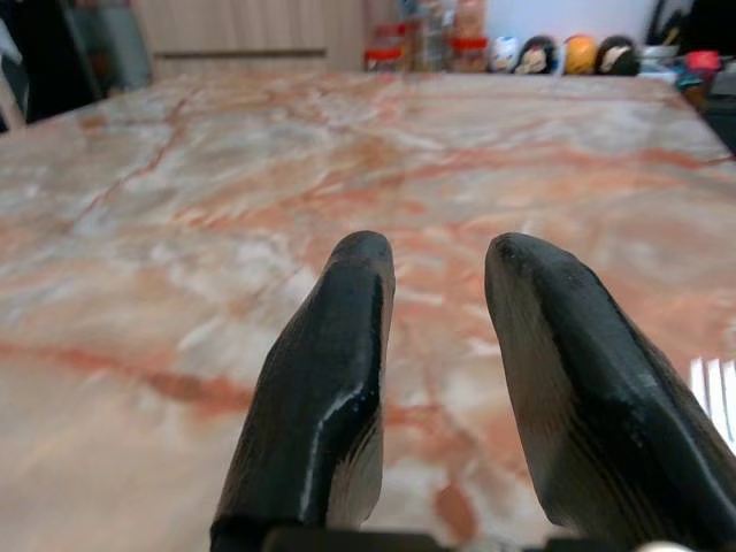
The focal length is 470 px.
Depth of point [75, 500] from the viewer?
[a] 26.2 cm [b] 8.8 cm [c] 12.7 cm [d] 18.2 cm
d
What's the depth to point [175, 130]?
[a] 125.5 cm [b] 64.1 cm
b
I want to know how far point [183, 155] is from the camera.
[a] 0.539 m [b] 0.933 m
a
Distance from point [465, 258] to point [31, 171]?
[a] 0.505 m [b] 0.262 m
a
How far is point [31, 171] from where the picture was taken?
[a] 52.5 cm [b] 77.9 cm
a
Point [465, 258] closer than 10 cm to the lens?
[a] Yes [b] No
b
